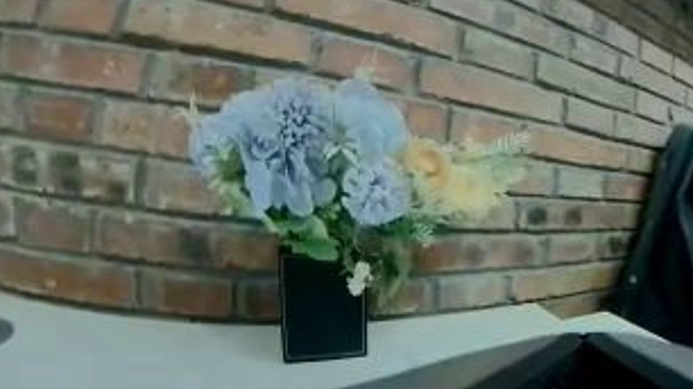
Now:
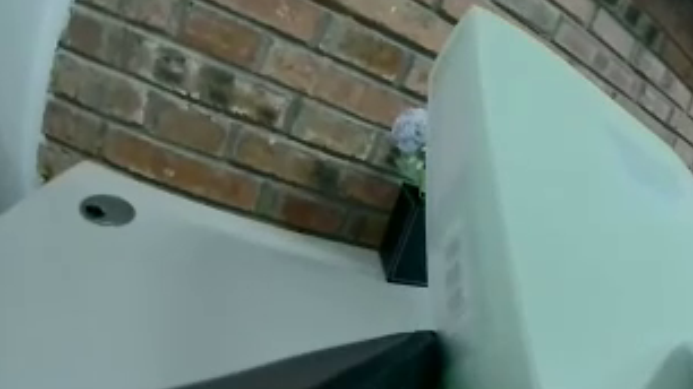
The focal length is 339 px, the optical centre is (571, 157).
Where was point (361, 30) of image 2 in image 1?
[188, 60]
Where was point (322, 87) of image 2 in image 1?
[162, 139]
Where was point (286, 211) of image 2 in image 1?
[169, 299]
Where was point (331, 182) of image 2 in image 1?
[203, 252]
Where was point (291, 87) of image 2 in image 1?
[131, 149]
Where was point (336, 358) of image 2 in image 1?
on the gripper
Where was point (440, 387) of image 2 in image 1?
on the gripper
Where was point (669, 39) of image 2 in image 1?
out of view
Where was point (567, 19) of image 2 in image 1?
out of view
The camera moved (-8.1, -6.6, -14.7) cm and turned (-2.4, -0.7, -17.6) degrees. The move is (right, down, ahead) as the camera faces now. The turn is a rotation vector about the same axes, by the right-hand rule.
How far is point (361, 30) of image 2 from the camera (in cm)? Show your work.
In image 1: (188, 60)
Lens distortion: too large to triangulate
Depth by eye ~ 38.5 cm
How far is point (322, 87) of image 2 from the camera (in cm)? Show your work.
In image 1: (162, 139)
Lens distortion: too large to triangulate
Depth by eye ~ 37.5 cm
